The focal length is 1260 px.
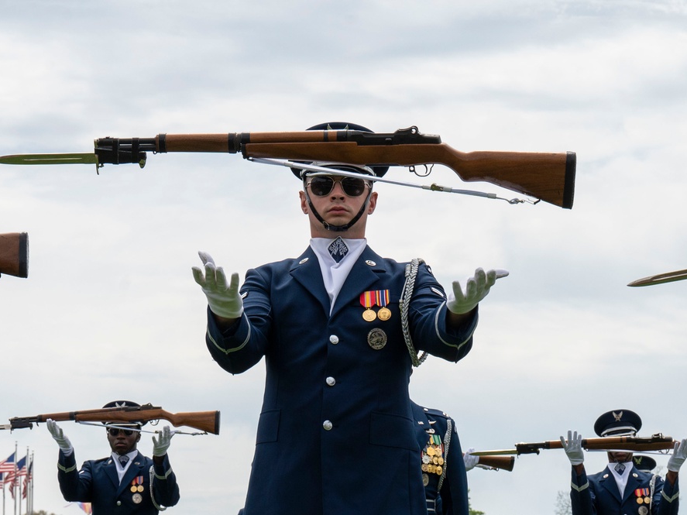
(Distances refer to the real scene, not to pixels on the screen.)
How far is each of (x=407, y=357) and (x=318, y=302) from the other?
22.4 inches

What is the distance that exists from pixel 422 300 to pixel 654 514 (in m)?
11.1

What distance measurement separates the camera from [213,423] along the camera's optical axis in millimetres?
15572

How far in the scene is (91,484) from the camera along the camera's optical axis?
53.7 feet

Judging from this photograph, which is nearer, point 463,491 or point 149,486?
point 463,491

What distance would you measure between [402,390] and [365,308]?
49 cm

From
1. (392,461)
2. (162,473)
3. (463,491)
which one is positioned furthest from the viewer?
(162,473)

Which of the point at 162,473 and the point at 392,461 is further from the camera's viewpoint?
the point at 162,473

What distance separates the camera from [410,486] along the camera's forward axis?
664 cm

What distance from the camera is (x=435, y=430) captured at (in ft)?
35.0

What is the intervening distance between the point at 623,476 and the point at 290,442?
1131cm

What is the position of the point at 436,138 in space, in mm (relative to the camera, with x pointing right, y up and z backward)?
(500, 641, -6789)

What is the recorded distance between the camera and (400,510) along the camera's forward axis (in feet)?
21.6

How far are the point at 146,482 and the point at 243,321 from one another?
10335mm

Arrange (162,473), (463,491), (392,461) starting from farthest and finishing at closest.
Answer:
1. (162,473)
2. (463,491)
3. (392,461)

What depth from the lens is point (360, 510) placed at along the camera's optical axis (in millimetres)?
6512

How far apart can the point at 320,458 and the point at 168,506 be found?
973cm

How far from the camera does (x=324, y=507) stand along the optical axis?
652 cm

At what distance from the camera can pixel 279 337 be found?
687cm

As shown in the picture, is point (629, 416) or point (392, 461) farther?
point (629, 416)

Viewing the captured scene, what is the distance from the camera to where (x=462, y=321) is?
6.21m

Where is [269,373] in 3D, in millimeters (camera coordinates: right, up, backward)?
(-407, -636, -6918)

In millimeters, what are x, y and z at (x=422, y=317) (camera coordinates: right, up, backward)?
(415, -317, -6632)
